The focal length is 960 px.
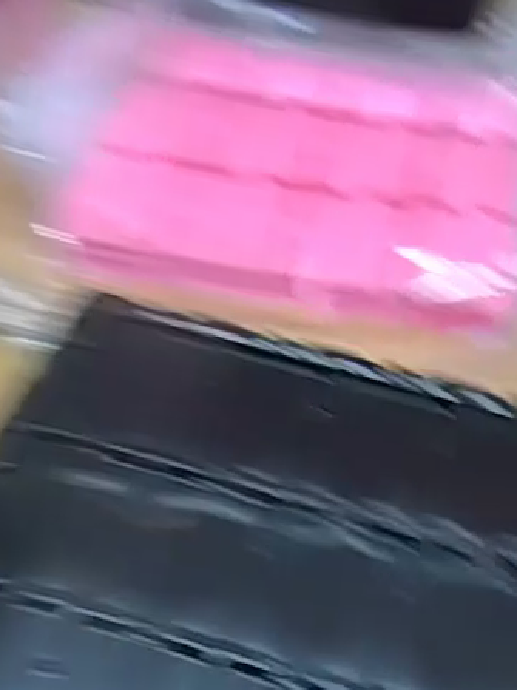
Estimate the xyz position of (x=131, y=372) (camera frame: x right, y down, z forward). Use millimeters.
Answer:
(-79, 18, 612)

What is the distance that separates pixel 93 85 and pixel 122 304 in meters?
0.19

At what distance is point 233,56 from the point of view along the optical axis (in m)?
0.79

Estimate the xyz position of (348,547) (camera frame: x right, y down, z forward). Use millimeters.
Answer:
(52, 117, 549)

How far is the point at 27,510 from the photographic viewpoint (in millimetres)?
556

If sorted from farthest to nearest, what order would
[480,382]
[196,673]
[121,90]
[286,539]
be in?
[121,90] → [480,382] → [286,539] → [196,673]

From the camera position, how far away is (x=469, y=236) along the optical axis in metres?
0.65

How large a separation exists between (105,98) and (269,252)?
0.17 m

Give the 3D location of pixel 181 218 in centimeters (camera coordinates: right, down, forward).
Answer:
(-5.5, -9.0, 71.2)

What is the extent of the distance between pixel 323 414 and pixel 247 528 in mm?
88

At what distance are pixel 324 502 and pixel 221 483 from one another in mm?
64

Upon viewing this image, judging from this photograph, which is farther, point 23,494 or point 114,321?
point 114,321

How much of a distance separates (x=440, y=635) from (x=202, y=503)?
159 mm

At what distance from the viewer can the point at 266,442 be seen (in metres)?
0.59

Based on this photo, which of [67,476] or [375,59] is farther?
[375,59]

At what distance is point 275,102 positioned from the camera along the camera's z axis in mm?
777

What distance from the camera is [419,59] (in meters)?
0.81

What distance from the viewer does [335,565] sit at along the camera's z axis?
540 mm

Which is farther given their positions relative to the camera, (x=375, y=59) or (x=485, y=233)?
(x=375, y=59)

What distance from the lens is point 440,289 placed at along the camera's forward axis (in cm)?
61.3

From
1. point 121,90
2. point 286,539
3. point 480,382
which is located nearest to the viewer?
point 286,539

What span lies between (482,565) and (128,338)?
0.867 ft

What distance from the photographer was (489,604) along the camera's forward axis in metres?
0.52
